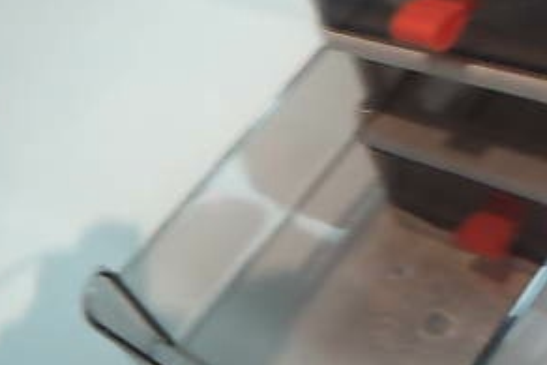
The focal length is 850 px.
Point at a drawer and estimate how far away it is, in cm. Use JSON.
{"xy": [296, 296], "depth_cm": 35.6}
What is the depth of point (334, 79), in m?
0.31
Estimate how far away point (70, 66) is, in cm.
55.1
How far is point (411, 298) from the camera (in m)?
0.34
